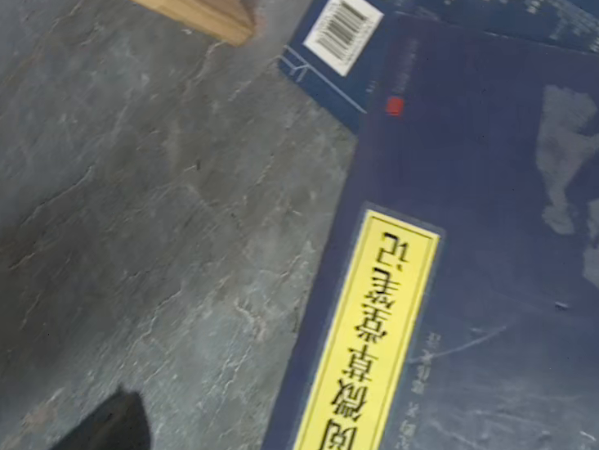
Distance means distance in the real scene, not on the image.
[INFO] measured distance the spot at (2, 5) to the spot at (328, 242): 0.336 m
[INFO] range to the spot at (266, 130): 0.288 m
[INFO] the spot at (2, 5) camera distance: 0.419 m
